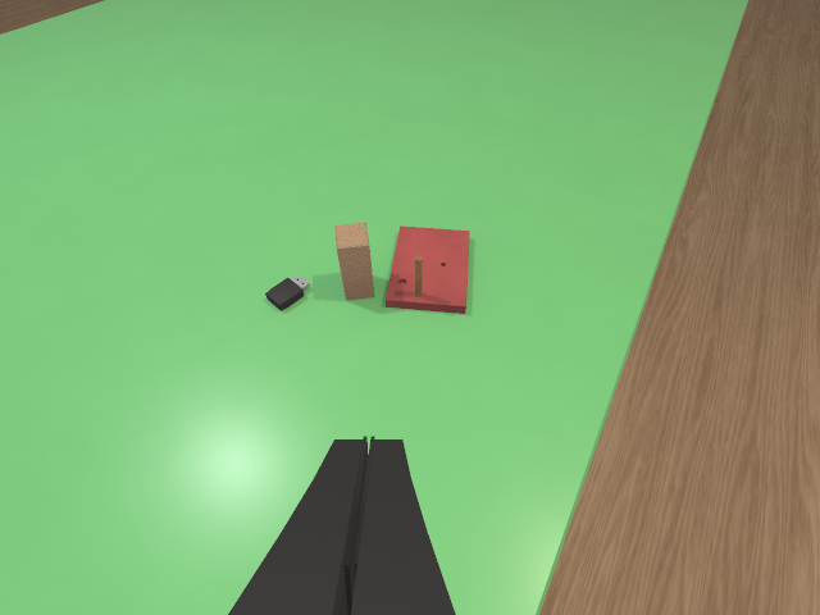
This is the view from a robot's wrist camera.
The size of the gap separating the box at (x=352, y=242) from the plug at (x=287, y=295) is 2.8 centimetres.
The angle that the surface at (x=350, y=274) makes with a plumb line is 0 degrees.
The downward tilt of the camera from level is 51 degrees.
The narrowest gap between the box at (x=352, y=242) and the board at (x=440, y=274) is 1.0 centimetres.
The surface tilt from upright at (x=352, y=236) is 90 degrees.
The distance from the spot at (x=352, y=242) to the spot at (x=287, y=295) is 7.4 centimetres.
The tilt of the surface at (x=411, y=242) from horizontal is 0 degrees.
